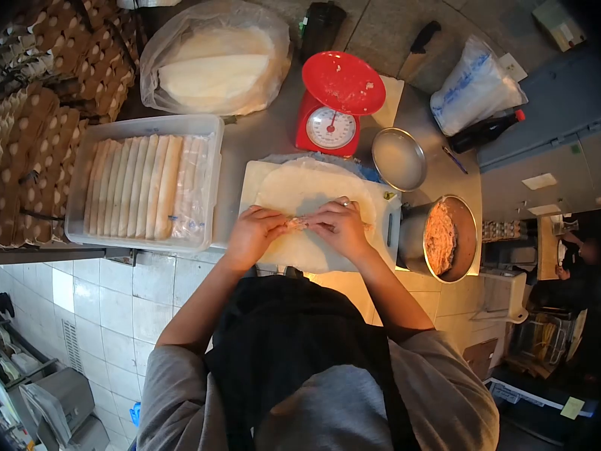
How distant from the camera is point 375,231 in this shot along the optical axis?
20.13 inches

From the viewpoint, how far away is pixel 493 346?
4.920ft

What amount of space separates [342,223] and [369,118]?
0.34m

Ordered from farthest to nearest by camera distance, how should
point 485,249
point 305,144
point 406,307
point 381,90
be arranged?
1. point 485,249
2. point 305,144
3. point 381,90
4. point 406,307

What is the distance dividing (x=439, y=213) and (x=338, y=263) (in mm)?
307

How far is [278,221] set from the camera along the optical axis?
0.44 metres

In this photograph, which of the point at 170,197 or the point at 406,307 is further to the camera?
the point at 170,197

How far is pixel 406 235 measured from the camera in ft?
1.71

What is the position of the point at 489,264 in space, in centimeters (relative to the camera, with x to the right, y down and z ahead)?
(188.5, 36.8, 168.9)

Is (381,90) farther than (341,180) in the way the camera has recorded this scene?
No

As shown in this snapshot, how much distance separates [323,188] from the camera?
0.50 m

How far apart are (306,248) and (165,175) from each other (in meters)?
0.33

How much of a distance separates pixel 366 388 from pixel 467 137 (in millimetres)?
745

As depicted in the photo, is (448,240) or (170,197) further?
(448,240)

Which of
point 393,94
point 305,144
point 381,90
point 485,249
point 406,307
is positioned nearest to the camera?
point 406,307

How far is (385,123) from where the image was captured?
21.66 inches

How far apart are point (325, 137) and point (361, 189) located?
144mm

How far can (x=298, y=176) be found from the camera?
0.49 m

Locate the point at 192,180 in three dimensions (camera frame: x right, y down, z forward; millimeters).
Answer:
(-222, -95, 435)

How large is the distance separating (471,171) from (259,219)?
720mm

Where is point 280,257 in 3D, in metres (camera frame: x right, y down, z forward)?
(-0.041, 0.065, 0.470)

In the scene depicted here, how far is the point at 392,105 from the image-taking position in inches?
22.39

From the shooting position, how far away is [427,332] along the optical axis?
330mm
